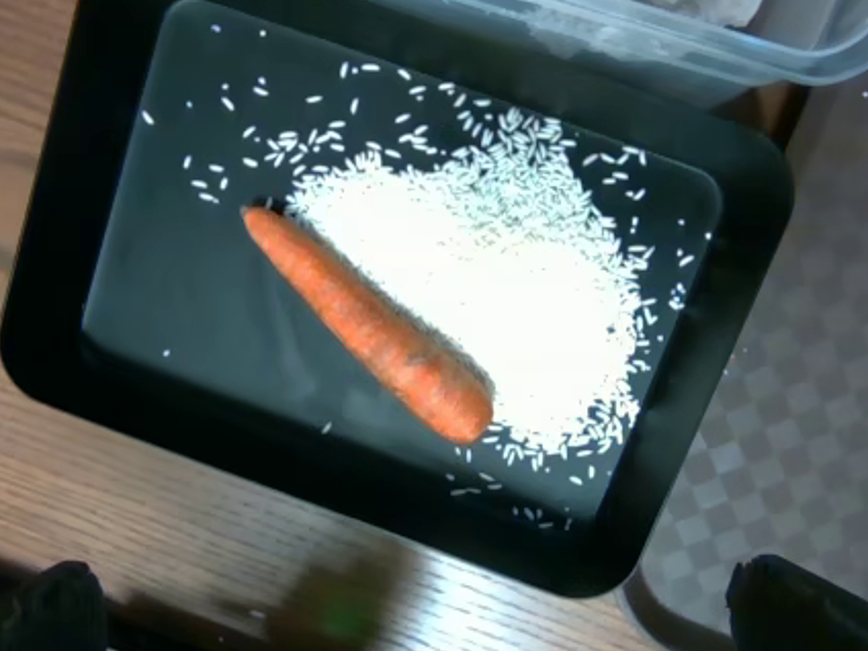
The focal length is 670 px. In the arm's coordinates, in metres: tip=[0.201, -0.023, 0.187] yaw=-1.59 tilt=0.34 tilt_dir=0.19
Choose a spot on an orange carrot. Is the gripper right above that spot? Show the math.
Orange carrot: at (418, 369)
Spot straight below the gripper: (441, 390)
Gap right in the picture ≈ -0.009 m
Gap up in the picture ≈ 0.008 m
Picture right, in the arm's axes = (cos(yaw), sin(yaw)) = (cos(-1.59), sin(-1.59)) = (-0.019, -1.000)
Picture up, in the arm's axes = (-sin(yaw), cos(yaw)) = (1.000, -0.019)
Move = gap right × picture right + gap up × picture up = -0.009 × (-0.019, -1.000) + 0.008 × (1.000, -0.019) = (0.008, 0.009) m
Goal = tip + move = (0.201, -0.023) + (0.008, 0.009) = (0.209, -0.014) m
Distance to move = √(0.008² + 0.009²) = 0.012 m
Lined up (within 0.02 m)? 0.012 < 0.02, so yes
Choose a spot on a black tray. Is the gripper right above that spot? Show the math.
Black tray: at (154, 328)
Spot straight below the gripper: (441, 390)
Gap right in the picture ≈ -0.131 m
Gap up in the picture ≈ 0.020 m
Picture right, in the arm's axes = (cos(yaw), sin(yaw)) = (cos(-1.59), sin(-1.59)) = (-0.019, -1.000)
Picture up, in the arm's axes = (-sin(yaw), cos(yaw)) = (1.000, -0.019)
Move = gap right × picture right + gap up × picture up = -0.131 × (-0.019, -1.000) + 0.020 × (1.000, -0.019) = (0.022, 0.131) m
Goal = tip + move = (0.201, -0.023) + (0.022, 0.131) = (0.223, 0.108) m
Distance to move = √(0.022² + 0.131²) = 0.133 m
Lined up (within 0.02 m)? 0.133 ≥ 0.02, so no
